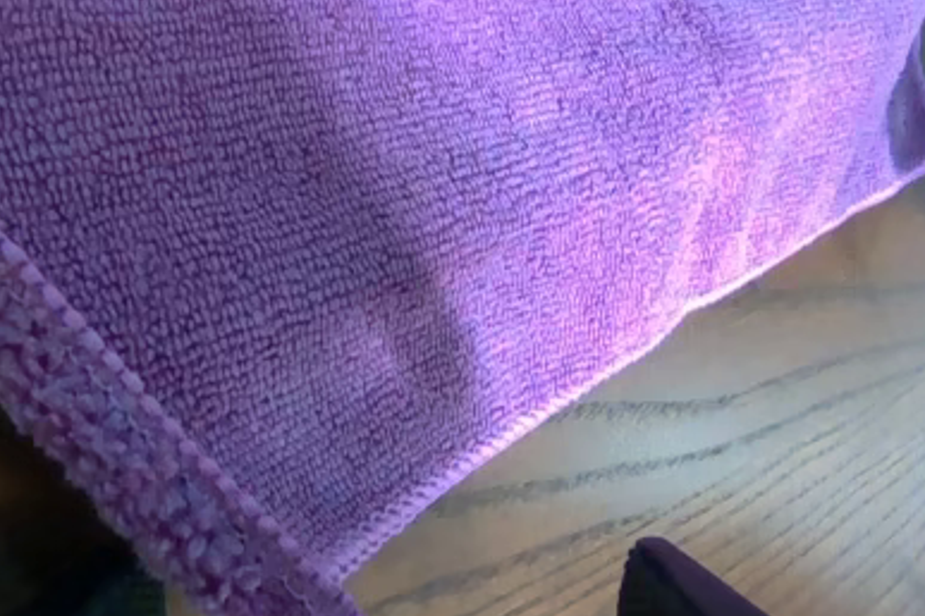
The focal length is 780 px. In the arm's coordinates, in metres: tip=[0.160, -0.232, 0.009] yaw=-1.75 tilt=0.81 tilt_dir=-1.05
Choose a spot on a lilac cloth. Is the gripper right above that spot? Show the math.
Lilac cloth: pixel (333, 139)
Where the gripper would land: (316, 549)
Gap right in the image ≈ 0.002 m
Gap up in the image ≈ 0.057 m
Image right, in the arm's axes = (cos(yaw), sin(yaw)) = (cos(-1.75), sin(-1.75)) = (-0.178, -0.984)
Image up, in the arm's axes = (-sin(yaw), cos(yaw)) = (0.984, -0.178)
Move = gap right × image right + gap up × image up = 0.002 × (-0.178, -0.984) + 0.057 × (0.984, -0.178) = (0.056, -0.012) m
Target = tip + move = (0.160, -0.232) + (0.056, -0.012) = (0.216, -0.244) m
Length of the move = √(0.056² + (-0.012)²) = 0.057 m
Lined up (within 0.02 m)? 0.057 ≥ 0.02, so no
